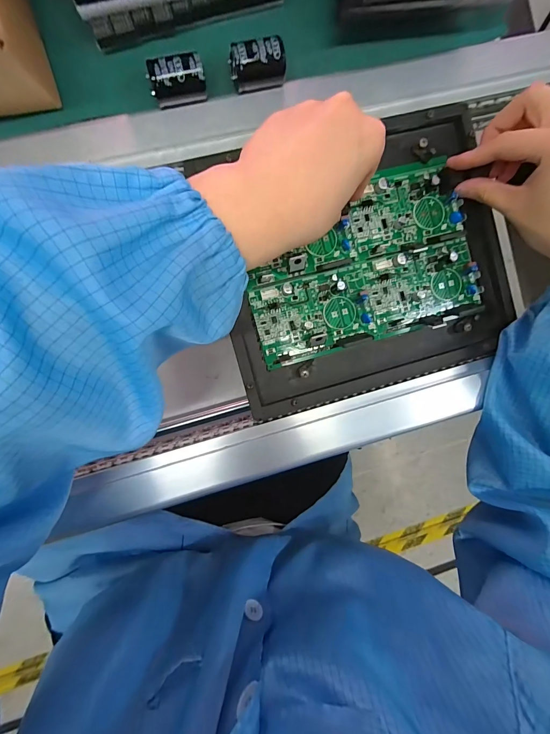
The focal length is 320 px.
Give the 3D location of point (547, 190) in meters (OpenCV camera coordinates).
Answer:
(0.198, -0.128, 0.230)

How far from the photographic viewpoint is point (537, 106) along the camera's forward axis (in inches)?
9.21

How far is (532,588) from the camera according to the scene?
257 millimetres

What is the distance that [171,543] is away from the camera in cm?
39.1

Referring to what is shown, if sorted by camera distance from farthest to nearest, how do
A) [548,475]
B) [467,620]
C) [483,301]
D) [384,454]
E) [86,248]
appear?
[384,454]
[483,301]
[548,475]
[467,620]
[86,248]

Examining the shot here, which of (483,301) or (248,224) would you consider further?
(483,301)

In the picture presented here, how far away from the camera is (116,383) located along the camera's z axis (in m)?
0.17

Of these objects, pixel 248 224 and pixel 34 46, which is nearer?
pixel 248 224

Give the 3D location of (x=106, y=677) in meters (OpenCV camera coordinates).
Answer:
(-0.104, 0.192, 0.196)

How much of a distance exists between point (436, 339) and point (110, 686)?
0.36 metres

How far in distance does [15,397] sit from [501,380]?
0.36 metres

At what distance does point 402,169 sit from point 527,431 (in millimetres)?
275

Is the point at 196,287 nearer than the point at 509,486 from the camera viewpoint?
Yes

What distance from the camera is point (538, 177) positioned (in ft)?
0.76

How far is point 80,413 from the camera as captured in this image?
0.15 metres

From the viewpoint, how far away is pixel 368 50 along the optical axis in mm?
287

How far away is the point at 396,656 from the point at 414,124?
0.45 m

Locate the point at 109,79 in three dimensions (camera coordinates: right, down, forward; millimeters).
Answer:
(-139, -242, 266)

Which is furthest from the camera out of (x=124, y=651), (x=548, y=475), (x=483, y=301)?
(x=483, y=301)

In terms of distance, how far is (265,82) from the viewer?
26.8 centimetres

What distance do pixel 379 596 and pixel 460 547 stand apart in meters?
0.13

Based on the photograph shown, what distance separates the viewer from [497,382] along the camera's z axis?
0.972 feet

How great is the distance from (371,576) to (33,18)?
0.55 metres
